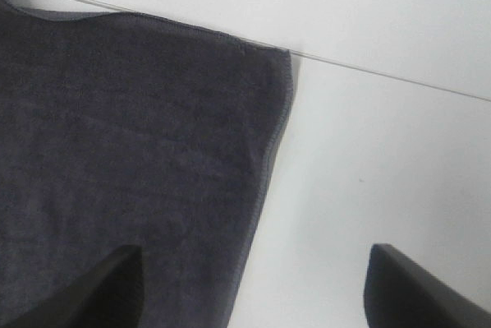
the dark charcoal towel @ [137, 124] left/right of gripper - left
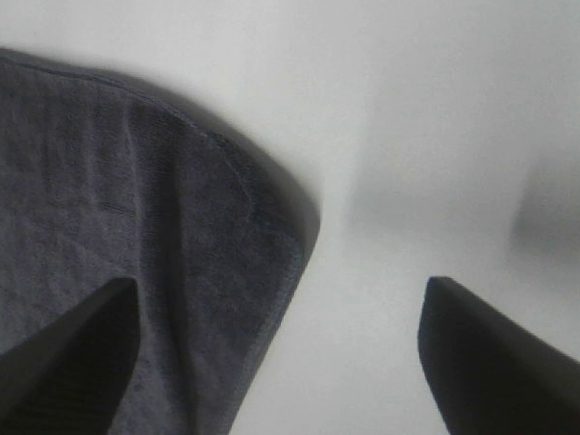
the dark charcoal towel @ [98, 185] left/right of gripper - left
